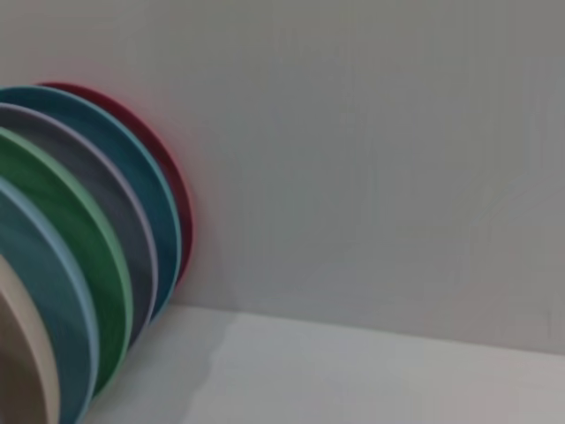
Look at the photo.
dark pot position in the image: Not in view.
